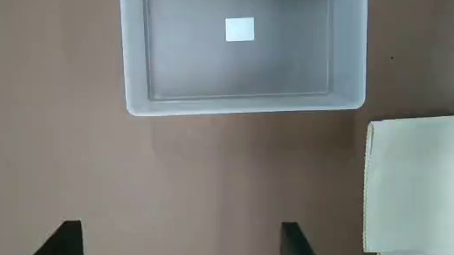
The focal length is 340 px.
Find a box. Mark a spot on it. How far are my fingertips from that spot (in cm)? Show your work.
Where the fingertips would meet: at (183, 227), depth ≈ 15.6 cm
Box: at (244, 17), depth ≈ 54.5 cm
Ahead = object depth - fingertip depth = 54.5 - 15.6 = 38.9 cm
Right of the fingertips ≈ 7.7 cm
Down from the fingertips ≈ -21.1 cm
Straight-line distance = √(ahead² + right² + down²) = √(38.9² + 7.7² + (-21.1)²) = 44.9 cm
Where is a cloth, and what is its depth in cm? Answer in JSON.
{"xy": [423, 186], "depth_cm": 56.2}
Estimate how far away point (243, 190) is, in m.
0.58
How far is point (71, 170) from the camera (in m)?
0.58
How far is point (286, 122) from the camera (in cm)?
56.4
